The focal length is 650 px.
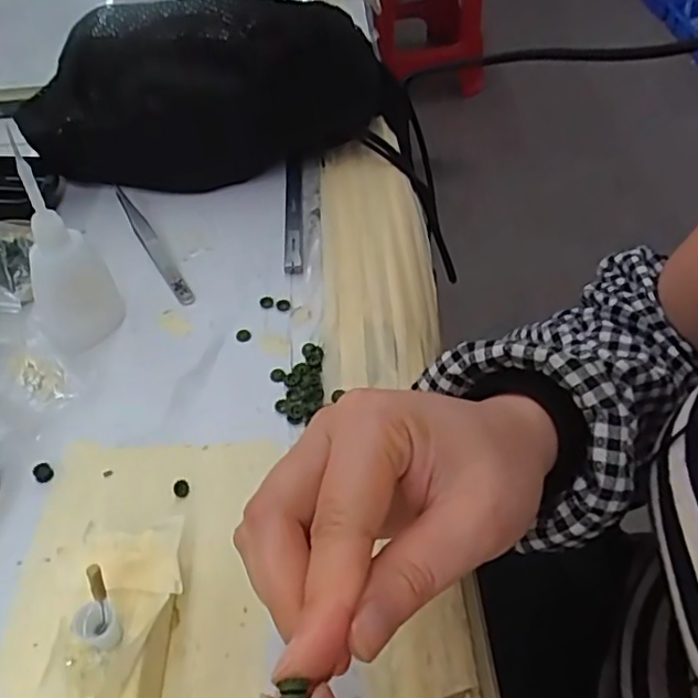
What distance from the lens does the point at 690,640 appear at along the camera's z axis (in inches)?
9.14

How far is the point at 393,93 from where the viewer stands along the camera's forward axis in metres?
0.504

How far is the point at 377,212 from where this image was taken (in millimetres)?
434

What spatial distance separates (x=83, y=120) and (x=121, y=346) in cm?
16.5

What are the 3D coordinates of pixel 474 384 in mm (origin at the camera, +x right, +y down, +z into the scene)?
(57, 16, 305)

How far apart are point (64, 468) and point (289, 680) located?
19.5 centimetres

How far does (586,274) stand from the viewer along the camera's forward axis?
70.46 inches

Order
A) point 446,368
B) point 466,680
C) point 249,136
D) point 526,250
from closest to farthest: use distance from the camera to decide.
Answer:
1. point 466,680
2. point 446,368
3. point 249,136
4. point 526,250

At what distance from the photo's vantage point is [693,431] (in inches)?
10.14

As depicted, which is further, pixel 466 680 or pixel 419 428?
pixel 466 680

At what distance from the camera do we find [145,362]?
1.168 feet

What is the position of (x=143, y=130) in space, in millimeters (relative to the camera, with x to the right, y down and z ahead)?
(-130, -138, 403)

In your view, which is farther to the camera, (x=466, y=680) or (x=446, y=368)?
(x=446, y=368)

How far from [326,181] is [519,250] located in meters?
1.357

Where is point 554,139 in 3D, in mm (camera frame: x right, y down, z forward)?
(547, -564, 1807)

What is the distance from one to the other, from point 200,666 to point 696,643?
18.0 cm

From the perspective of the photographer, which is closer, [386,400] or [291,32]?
[386,400]

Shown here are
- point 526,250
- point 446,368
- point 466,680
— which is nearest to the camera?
point 466,680

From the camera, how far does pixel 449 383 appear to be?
30.7 cm

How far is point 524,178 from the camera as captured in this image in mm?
1735

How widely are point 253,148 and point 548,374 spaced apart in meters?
0.277

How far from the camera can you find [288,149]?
0.475 metres
